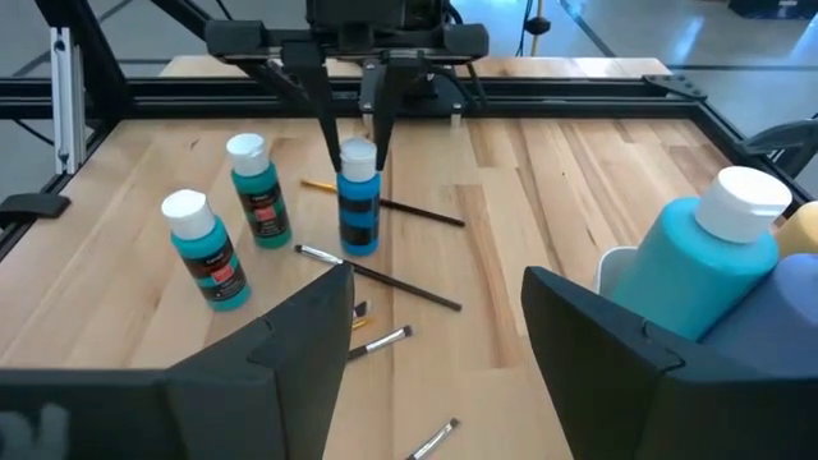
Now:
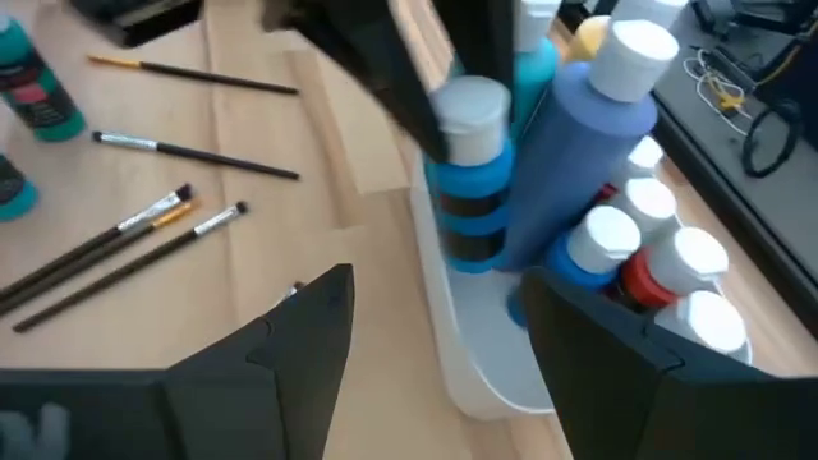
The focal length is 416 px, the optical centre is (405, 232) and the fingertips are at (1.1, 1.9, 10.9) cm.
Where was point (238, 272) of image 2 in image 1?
[398, 395]
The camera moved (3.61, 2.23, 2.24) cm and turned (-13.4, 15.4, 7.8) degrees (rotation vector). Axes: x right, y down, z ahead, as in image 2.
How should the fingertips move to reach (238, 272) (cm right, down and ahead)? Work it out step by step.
Same point in image 1: (398, 395)
Lens distortion: small
Corrected for the turn = (398, 395) rotated by (13.4, -15.4, -7.8) degrees = (302, 301)
Shift in x = 302 - 238 = 64 px
Pixels from centre = 302 - 405 = -103 px
Depth = (focal length * move right - pixels from centre * move ahead) / shift = (416 * 3.61 - (-103) * 2.24) / 64 = (1501.76 - (-230.72)) / 64 = 1732.48 / 64 = 27.1 cm
Right of the camera = (x - centre x) * depth / focal length = (238 - 405) * 27.1 / 416 = -10.9 cm
Down from the camera = (y - centre y) * depth / focal length = (272 - 232) * 27.1 / 416 = 2.6 cm
From the fingertips = (right, down, depth) - fingertips = (-10.9, 2.6, 27.1) - (1.1, 1.9, 10.9) = (-12.0, 0.7, 16.2) cm
If I closed now, would that point be between the fingertips? no
